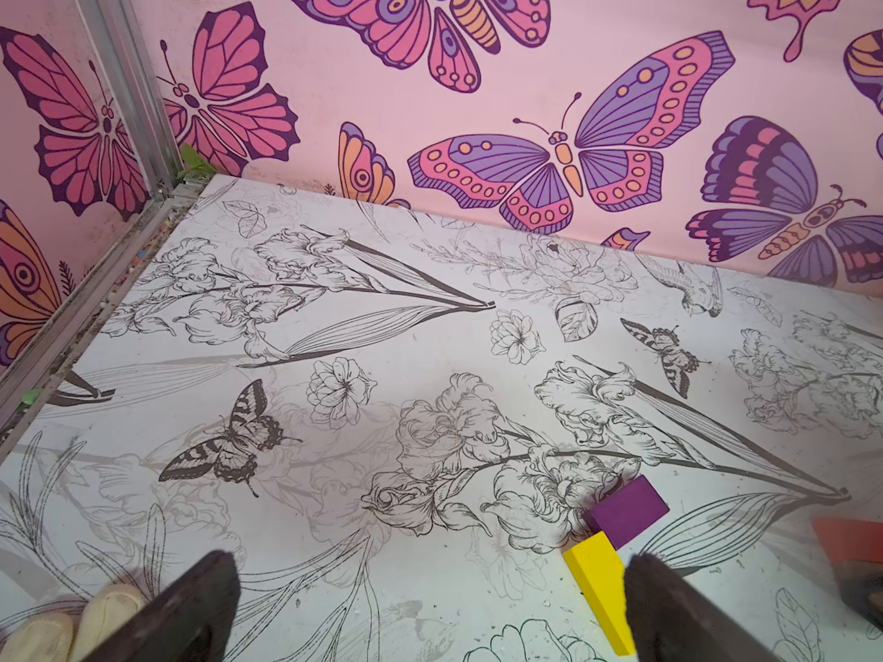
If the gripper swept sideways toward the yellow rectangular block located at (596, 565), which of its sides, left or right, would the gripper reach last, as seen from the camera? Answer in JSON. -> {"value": "right"}
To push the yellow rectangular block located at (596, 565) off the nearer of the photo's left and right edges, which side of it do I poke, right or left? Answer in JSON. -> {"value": "left"}
